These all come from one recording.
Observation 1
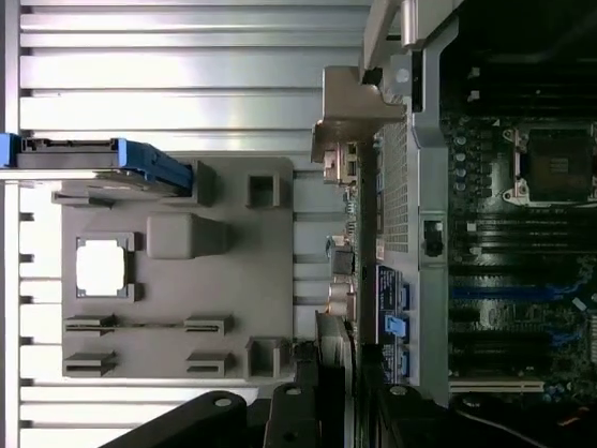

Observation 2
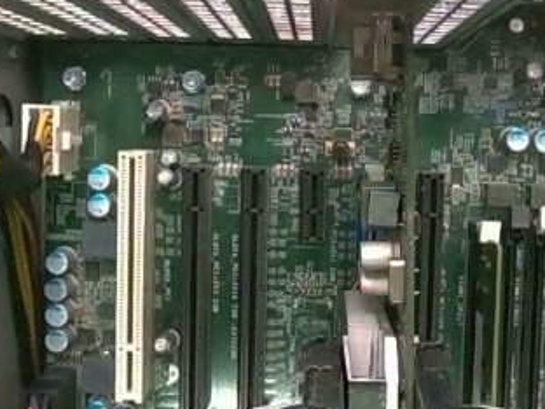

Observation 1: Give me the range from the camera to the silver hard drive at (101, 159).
It's roughly 0.25 metres from the lens.

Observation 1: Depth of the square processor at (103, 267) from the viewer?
Roughly 0.39 metres from the viewpoint.

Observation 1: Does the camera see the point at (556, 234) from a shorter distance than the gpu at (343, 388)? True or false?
False.

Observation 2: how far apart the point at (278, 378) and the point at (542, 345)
Close to 0.10 metres.

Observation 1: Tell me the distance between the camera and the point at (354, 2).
The point at (354, 2) sits about 0.41 metres away.

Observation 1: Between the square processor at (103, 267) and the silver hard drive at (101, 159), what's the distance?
It comes to 0.17 metres.

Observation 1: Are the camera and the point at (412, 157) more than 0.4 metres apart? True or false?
False.

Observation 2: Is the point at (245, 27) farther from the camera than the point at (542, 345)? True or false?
False.

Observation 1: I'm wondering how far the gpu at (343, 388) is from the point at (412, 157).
Straight line: 0.16 metres.

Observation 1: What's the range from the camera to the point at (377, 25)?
It's roughly 0.29 metres from the lens.

